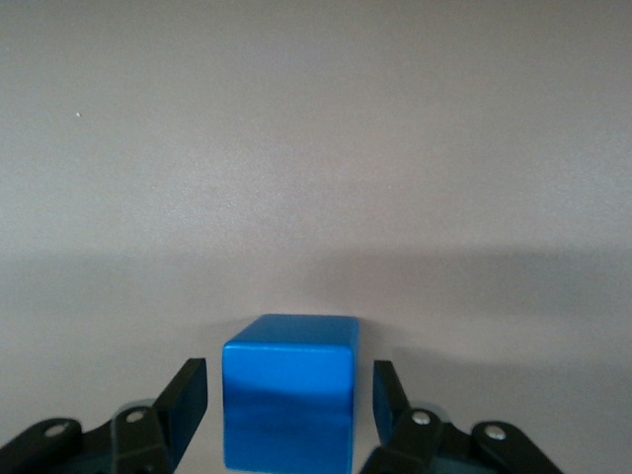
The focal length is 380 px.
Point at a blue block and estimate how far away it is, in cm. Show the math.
Position in the image: (289, 390)
Opposite edges: (222, 392), (354, 396)
Size in the image = √((354 - 222)² + (396 - 392)²) = 132 px
Actual size ≈ 4.8 cm
Distance = focal length · actual size / size in the image = 380 · 4.8 / 132 = 13.8 cm
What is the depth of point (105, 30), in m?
0.197
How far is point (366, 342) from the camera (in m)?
0.182
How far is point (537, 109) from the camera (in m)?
0.170
